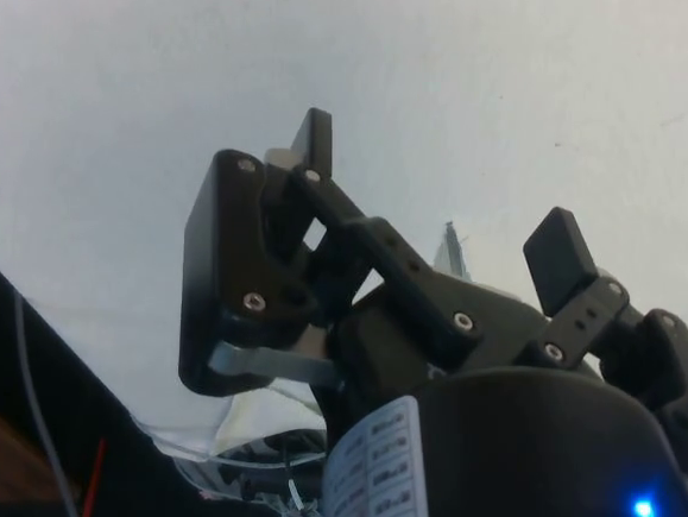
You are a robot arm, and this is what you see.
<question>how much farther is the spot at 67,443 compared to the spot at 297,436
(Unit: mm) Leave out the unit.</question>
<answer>237</answer>
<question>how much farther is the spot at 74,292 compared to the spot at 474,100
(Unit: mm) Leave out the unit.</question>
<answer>166</answer>
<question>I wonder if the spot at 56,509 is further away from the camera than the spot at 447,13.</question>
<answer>Yes.</answer>
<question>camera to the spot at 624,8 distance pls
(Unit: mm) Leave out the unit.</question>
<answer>426</answer>
